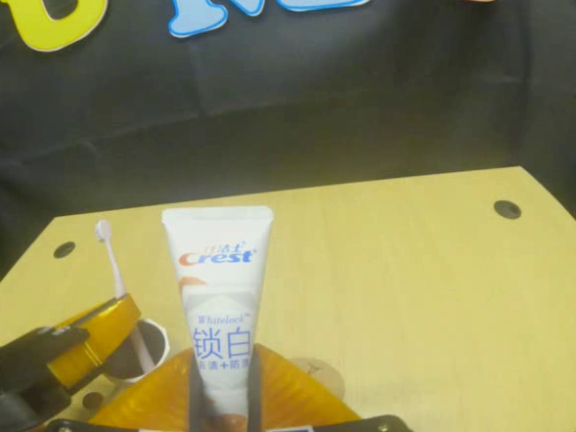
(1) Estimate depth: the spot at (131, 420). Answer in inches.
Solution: 2.6 inches
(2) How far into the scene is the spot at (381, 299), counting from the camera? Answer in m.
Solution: 0.361 metres
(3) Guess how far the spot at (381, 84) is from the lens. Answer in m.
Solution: 0.477 metres
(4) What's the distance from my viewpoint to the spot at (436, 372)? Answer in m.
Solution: 0.262 metres
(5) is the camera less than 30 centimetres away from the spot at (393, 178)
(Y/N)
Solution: N
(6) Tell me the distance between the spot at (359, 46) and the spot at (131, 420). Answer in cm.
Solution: 55.9 centimetres
